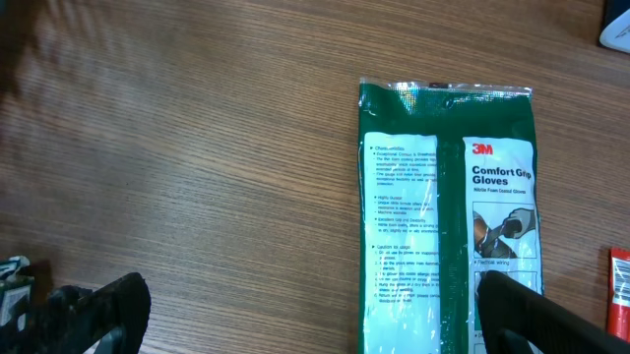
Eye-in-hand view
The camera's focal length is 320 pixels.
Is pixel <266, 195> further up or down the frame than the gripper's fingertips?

up

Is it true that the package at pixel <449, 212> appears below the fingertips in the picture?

no

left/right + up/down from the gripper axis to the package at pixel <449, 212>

0.093 m right, 0.047 m down

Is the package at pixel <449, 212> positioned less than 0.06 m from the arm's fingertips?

no

